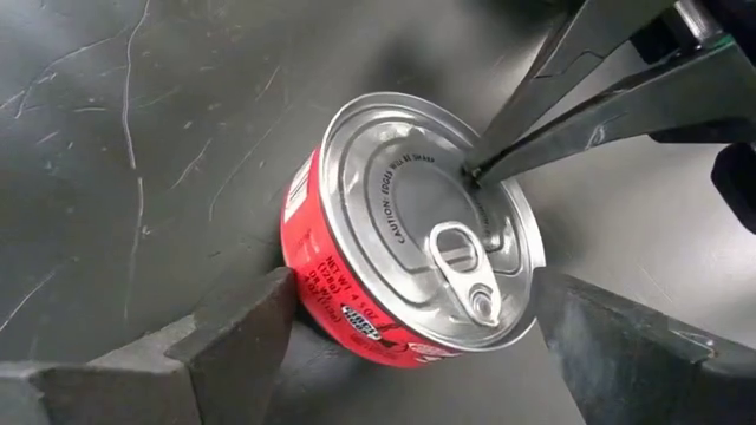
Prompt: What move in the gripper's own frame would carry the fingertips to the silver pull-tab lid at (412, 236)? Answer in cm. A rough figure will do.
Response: Looks like 0 cm to the left, 1 cm up and 1 cm forward.

